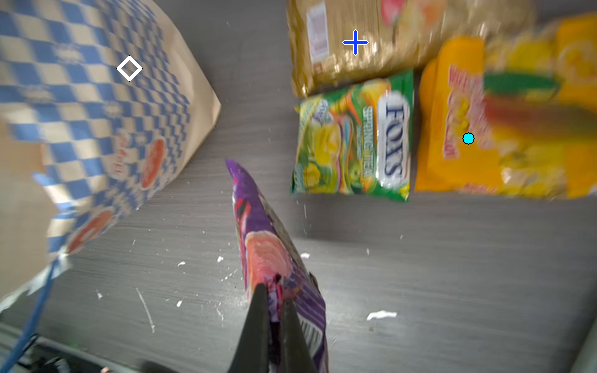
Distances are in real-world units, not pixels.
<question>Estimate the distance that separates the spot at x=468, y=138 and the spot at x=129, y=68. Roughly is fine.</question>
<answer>312 mm</answer>
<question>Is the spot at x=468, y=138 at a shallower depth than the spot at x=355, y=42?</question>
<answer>yep</answer>
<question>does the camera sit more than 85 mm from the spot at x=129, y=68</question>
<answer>yep</answer>
